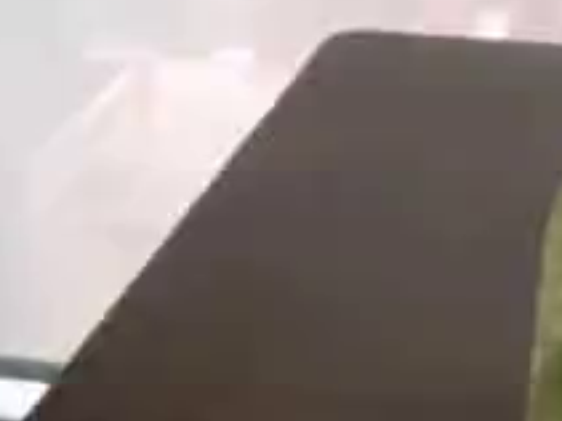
distance camera pixel [416, 155]
In centimeters, please.
53 centimetres

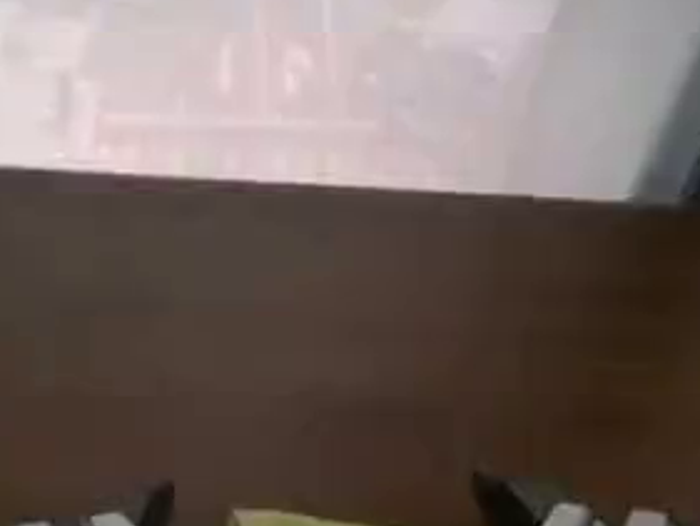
distance camera pixel [412, 377]
In centimeters, please.
33 centimetres

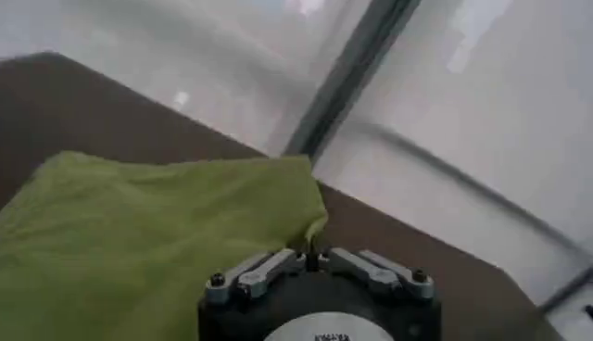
distance camera pixel [335, 132]
In centimeters, please.
82 centimetres

